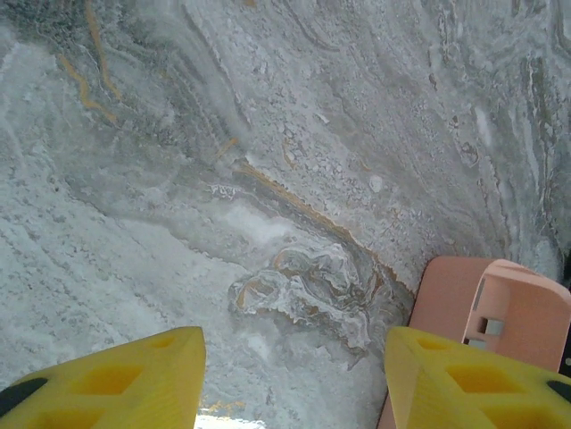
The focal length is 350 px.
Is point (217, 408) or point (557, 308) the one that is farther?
point (557, 308)

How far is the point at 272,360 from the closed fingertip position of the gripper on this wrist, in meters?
0.107

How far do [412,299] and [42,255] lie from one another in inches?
8.41

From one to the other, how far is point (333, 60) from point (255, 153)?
7.0cm

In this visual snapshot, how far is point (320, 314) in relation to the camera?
20.3cm

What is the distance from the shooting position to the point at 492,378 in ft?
0.223

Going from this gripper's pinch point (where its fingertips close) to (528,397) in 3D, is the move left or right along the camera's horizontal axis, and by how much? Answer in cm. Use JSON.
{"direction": "right", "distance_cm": 3.8}

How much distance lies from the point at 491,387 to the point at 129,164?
14.3cm

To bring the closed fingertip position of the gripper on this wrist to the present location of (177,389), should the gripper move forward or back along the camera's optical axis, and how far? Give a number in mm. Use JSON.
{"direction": "back", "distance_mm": 19}

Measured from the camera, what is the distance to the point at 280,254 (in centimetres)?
18.6

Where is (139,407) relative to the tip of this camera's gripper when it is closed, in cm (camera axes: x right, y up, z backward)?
(-2.6, 0.3, 3.6)

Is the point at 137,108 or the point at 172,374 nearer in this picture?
the point at 172,374

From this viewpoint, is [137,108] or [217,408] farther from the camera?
[217,408]

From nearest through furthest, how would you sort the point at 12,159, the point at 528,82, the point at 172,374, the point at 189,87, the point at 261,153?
1. the point at 172,374
2. the point at 12,159
3. the point at 189,87
4. the point at 261,153
5. the point at 528,82

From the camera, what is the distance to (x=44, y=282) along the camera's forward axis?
13.5 cm

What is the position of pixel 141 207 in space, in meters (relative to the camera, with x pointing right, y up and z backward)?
(-0.064, 0.003, -0.150)

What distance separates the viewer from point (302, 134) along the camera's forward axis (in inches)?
7.30

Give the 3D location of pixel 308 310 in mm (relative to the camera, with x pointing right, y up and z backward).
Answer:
(10, -54, -198)

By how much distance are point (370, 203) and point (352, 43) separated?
0.302 feet

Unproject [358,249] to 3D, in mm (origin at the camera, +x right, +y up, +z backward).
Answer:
(41, -21, -212)

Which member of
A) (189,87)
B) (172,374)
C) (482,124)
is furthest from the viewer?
(482,124)

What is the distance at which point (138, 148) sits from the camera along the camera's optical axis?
0.147 m

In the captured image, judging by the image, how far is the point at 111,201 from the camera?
0.144 m

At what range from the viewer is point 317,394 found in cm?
20.7

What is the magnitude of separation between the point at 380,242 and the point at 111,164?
157mm

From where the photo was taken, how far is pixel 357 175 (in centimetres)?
20.6

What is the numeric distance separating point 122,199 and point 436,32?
217mm
